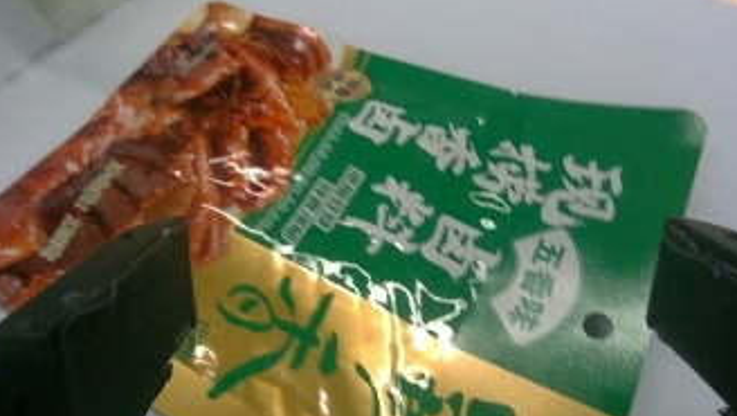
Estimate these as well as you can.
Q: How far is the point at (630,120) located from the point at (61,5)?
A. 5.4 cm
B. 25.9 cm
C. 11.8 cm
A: B.
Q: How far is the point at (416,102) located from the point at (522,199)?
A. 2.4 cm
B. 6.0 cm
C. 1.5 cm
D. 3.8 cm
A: B.
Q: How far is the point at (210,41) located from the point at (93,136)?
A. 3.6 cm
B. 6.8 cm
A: B.
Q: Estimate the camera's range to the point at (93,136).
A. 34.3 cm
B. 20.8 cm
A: B.
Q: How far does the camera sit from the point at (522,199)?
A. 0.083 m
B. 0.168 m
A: B.
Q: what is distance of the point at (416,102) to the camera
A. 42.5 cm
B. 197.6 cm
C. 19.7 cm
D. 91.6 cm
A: C.
